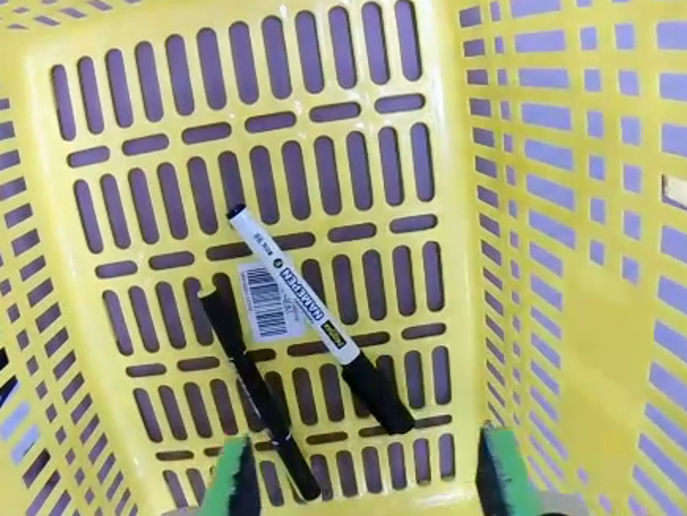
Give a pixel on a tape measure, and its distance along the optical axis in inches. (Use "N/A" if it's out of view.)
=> N/A
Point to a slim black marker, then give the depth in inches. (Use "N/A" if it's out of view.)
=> x=253, y=382, 10.3 in
